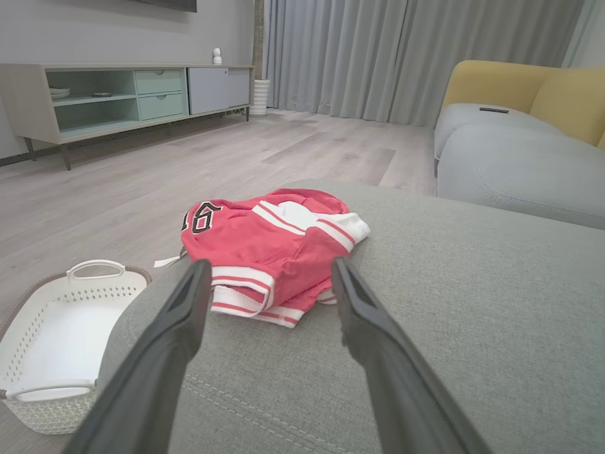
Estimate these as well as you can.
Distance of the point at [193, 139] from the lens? Roughly 2336 mm.
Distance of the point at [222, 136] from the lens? Roughly 2493 mm.
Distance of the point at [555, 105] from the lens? Roughly 2051 mm.
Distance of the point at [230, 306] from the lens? Roughly 242 mm.
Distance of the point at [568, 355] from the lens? Roughly 249 mm.
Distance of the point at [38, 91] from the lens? Roughly 1337 mm.
